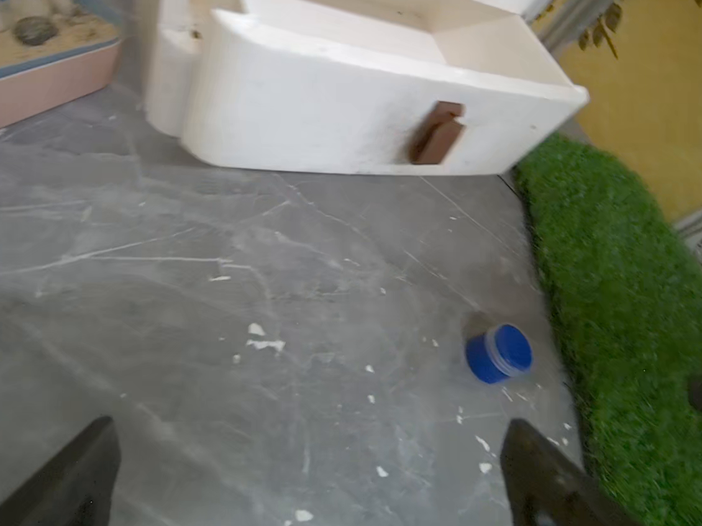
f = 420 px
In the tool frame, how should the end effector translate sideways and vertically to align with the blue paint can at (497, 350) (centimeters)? right: 13.7 cm, then down: 13.1 cm
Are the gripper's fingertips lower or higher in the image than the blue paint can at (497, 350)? lower
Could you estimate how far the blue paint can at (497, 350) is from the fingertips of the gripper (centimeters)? 24.8 cm
